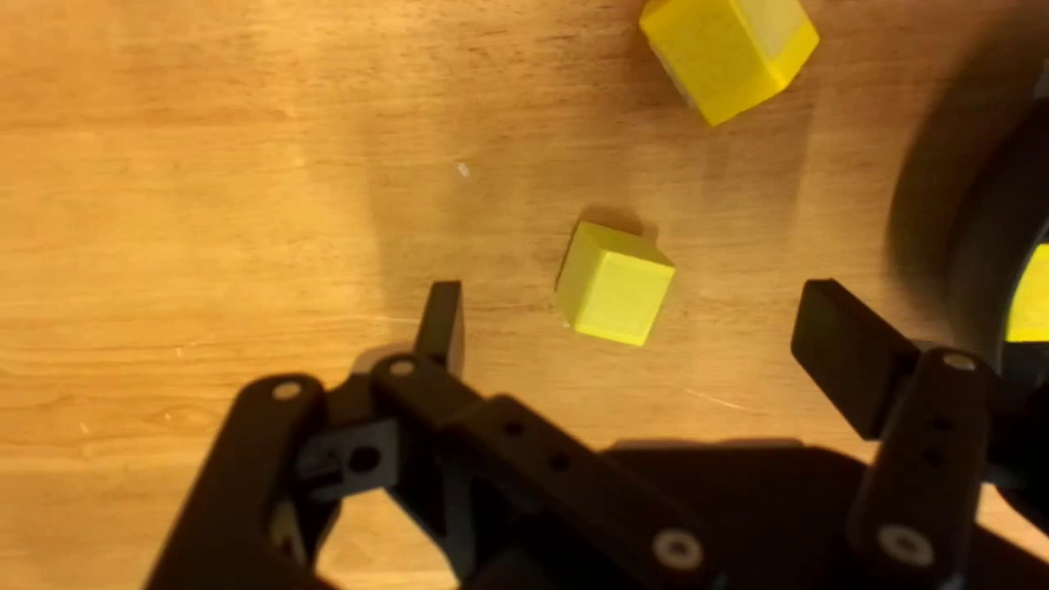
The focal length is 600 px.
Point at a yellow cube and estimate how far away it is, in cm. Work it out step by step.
Position in the image: (623, 292)
Edges: (595, 337), (630, 233)
Apparent span = √((630 - 595)² + (337 - 233)²) = 110 px
Real span ≈ 4.2 cm
Depth = focal length × real span / apparent span = 600 × 4.2 / 110 = 22.9 cm
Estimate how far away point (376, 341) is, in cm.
25.3
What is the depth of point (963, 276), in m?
0.213
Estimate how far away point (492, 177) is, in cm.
22.9
